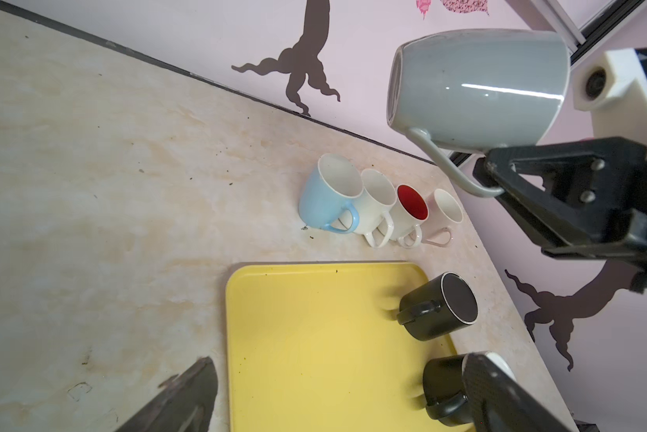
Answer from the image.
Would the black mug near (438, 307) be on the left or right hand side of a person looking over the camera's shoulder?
right
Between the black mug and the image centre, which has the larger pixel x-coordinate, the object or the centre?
the object
